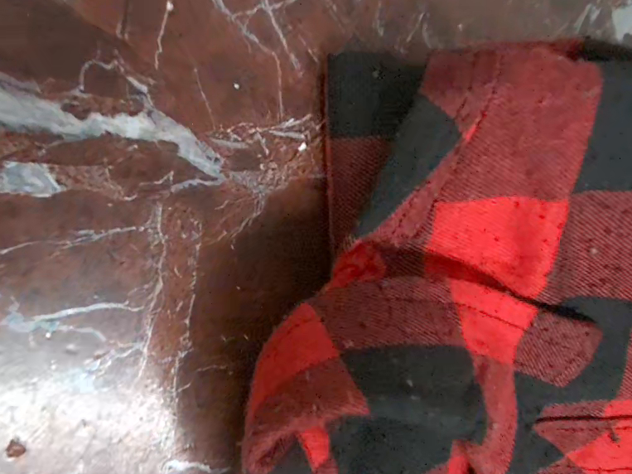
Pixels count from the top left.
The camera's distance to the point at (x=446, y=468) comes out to 19 cm.
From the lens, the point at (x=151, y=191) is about 14 cm away.
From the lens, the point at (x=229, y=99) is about 15 cm away.
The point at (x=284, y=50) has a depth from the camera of 16 cm.
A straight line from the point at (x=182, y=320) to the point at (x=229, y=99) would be 6 cm long.
